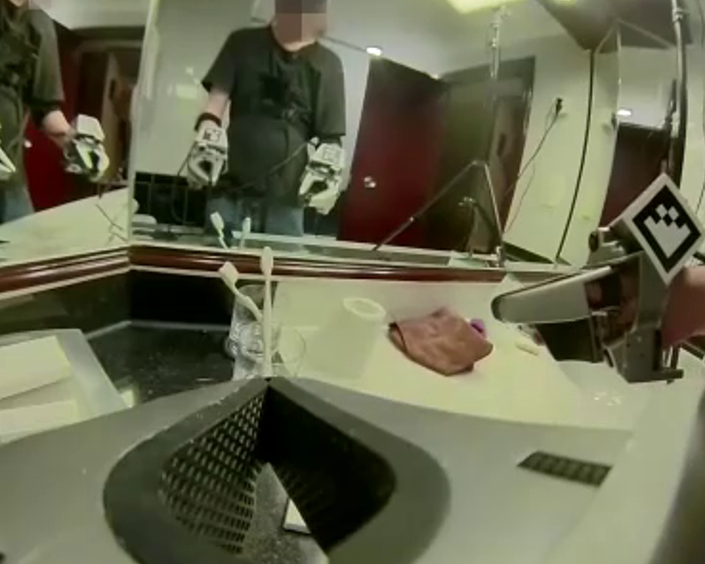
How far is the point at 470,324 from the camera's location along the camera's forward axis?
59.2 centimetres

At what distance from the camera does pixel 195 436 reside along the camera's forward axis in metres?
0.06

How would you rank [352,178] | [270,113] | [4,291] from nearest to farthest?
1. [4,291]
2. [270,113]
3. [352,178]

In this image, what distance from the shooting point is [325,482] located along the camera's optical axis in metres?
0.08

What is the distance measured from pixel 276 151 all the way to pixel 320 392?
3.351 feet

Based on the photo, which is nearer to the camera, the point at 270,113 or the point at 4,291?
the point at 4,291

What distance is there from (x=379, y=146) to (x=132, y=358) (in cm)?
196.0

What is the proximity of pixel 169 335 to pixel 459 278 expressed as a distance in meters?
0.59

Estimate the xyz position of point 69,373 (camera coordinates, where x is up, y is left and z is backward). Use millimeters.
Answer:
(-112, 277, -203)

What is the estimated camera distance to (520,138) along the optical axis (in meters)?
1.52

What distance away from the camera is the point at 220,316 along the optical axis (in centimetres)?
43.5

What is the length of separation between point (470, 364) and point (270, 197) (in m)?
0.84

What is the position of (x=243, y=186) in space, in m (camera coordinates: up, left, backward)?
(0.350, 0.389, -0.958)

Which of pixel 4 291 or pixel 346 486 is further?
pixel 4 291

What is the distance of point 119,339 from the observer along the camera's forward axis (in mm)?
326

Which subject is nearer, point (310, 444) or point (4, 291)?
point (310, 444)

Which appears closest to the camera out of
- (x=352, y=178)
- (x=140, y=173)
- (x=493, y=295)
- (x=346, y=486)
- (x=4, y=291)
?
(x=346, y=486)

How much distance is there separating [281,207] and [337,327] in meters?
0.76

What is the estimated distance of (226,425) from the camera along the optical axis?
2.96 inches

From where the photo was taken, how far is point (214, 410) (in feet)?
0.25

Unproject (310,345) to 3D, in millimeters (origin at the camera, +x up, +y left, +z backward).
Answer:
(-101, 63, -457)

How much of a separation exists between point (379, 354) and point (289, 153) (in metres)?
0.79

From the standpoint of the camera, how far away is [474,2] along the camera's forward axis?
777 millimetres
